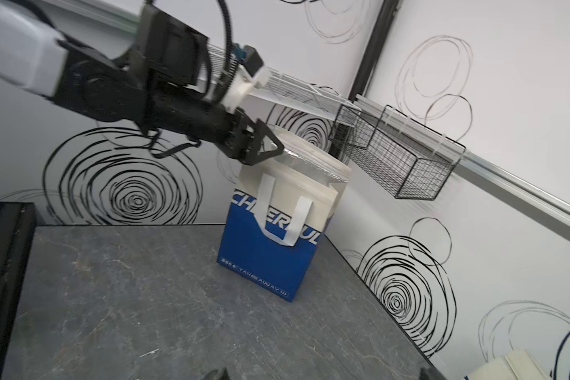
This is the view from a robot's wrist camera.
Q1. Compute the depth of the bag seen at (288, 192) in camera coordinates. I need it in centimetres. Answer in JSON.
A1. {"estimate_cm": 53.8}

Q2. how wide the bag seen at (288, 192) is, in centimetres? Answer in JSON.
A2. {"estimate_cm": 19.7}

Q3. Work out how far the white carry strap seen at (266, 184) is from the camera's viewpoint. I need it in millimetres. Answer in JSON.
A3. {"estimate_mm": 527}

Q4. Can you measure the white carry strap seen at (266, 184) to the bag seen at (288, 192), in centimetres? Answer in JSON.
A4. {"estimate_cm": 4.5}

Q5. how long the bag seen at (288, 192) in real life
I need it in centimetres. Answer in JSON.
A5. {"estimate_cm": 31.3}

